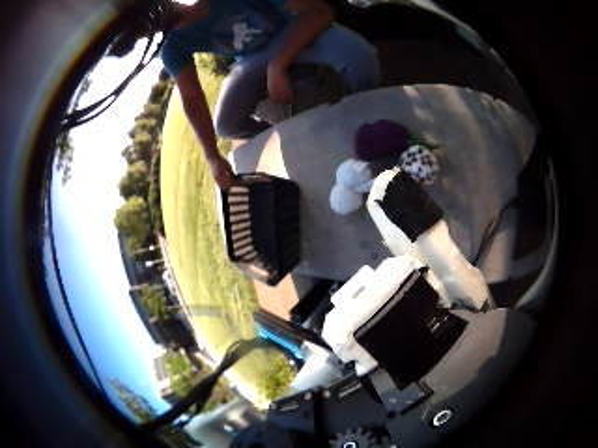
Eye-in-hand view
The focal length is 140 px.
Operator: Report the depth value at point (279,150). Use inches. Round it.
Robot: I'd say 20 inches.
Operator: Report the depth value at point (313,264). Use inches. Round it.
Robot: I'd say 20 inches.
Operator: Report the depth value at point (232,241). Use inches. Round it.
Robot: I'd say 22 inches.
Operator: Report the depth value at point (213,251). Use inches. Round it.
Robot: I'd say 88 inches.
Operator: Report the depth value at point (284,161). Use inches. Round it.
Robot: I'd say 19 inches.
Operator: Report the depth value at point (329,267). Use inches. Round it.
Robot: I'd say 19 inches.
